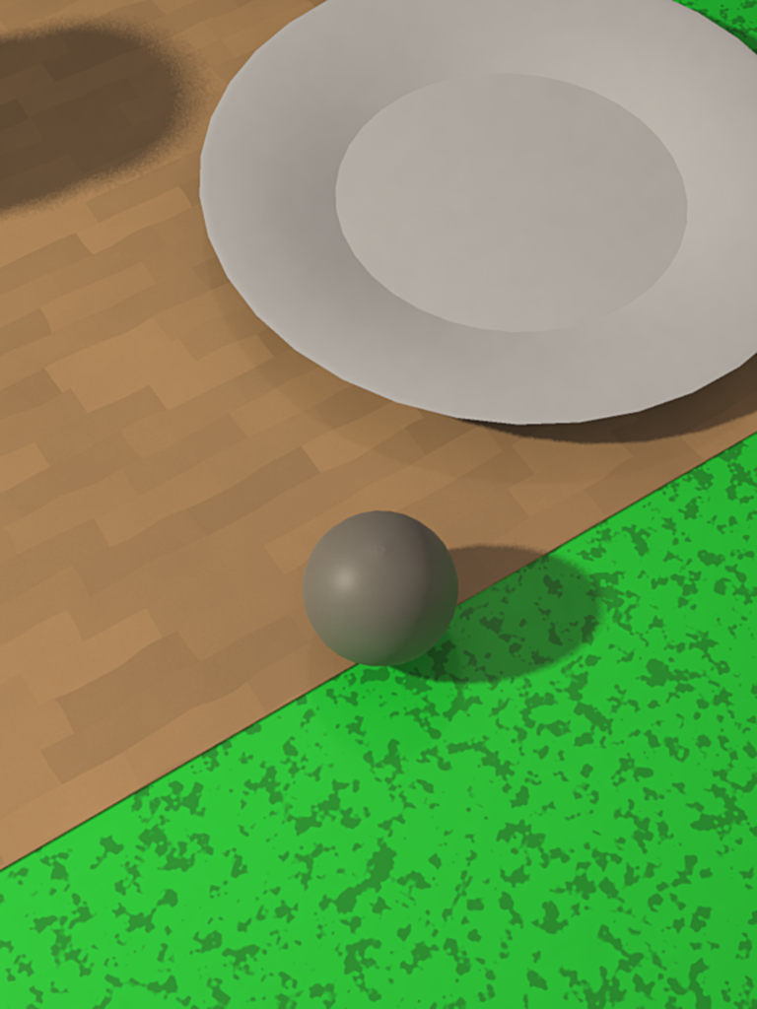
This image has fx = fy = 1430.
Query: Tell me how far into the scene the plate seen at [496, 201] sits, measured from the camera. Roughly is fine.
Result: About 19 inches
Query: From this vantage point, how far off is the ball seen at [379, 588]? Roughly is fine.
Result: About 15 inches
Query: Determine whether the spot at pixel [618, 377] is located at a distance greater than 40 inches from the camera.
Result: No
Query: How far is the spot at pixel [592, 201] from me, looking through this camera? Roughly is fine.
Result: About 19 inches
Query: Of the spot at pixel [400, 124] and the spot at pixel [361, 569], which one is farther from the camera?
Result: The spot at pixel [400, 124]
